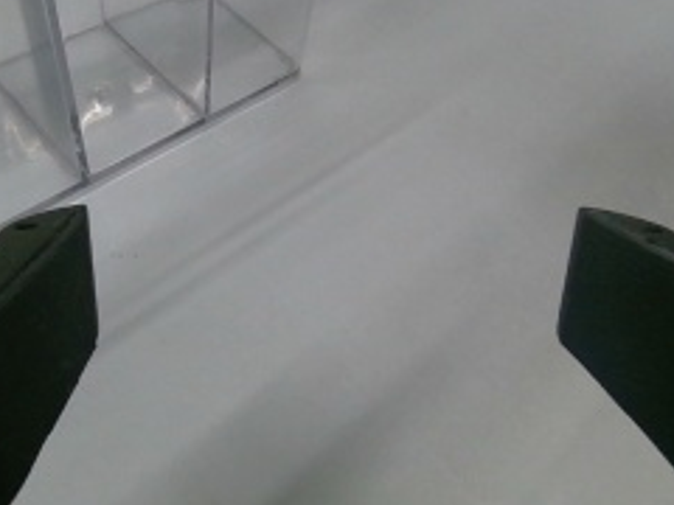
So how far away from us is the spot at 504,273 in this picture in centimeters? about 17.2 cm
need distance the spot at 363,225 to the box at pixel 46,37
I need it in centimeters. about 9.3 cm
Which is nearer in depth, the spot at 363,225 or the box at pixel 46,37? the box at pixel 46,37
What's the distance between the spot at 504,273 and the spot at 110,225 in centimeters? about 10.7 cm
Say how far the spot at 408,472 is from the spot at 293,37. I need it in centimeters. about 12.7 cm
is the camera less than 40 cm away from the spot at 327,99 yep
